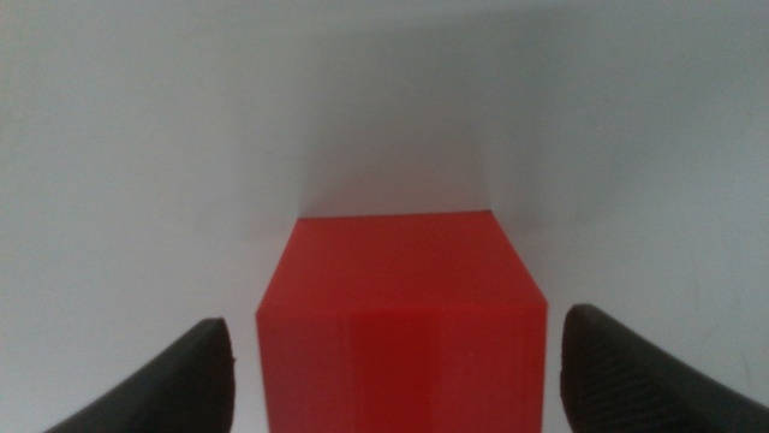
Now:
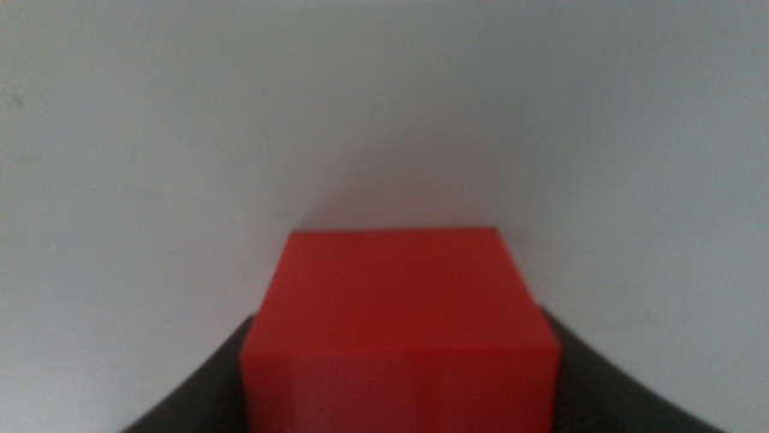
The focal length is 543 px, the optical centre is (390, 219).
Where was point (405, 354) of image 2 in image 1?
moved
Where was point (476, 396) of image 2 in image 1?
moved
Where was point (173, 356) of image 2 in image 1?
out of view
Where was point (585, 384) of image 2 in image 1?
on the gripper
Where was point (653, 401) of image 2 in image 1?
on the gripper
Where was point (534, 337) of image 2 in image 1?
on the gripper
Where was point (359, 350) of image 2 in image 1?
moved
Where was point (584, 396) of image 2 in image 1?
on the gripper
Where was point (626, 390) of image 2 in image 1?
on the gripper
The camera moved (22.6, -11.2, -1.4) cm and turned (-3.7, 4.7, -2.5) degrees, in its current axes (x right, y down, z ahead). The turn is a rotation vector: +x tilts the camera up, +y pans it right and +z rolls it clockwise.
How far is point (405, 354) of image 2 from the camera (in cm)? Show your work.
Match in image 1: it moved, so can't triangulate
Depth by eye: about 8.6 cm
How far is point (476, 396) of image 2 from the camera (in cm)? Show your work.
Match in image 1: it moved, so can't triangulate
Depth by eye: about 8.9 cm
